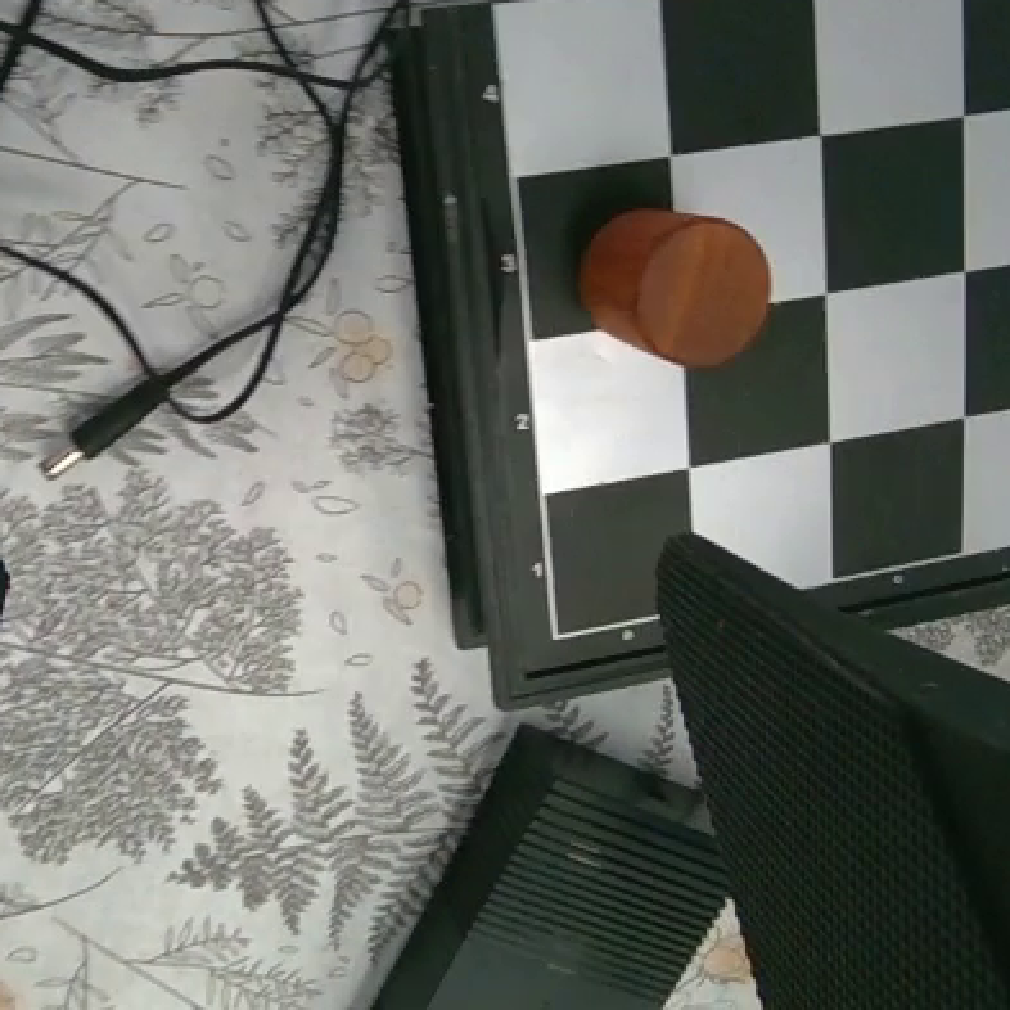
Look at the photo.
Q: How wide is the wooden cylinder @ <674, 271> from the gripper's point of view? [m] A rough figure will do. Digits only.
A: 0.03
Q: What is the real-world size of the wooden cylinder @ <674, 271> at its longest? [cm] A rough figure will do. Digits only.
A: 4
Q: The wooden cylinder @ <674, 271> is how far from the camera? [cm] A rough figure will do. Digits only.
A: 21
